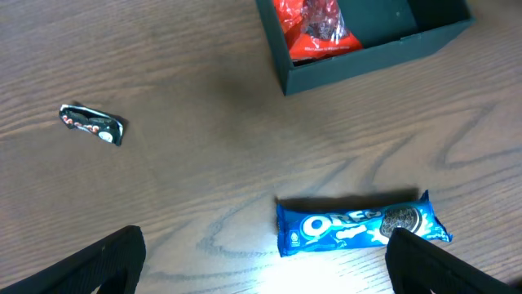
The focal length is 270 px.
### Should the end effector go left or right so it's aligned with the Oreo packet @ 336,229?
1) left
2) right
2

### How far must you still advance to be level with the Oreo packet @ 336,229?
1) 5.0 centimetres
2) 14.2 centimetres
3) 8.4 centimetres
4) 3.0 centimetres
2

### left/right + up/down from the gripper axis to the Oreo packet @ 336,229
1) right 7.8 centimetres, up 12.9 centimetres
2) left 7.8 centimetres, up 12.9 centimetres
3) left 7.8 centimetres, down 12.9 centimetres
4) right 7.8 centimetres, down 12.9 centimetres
4

